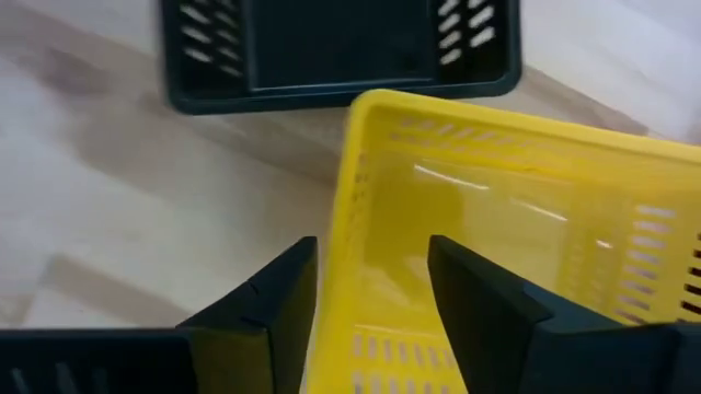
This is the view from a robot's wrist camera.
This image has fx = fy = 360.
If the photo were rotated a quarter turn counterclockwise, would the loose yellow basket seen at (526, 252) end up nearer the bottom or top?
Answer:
top
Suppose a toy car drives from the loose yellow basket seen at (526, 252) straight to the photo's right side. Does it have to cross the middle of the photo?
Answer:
no
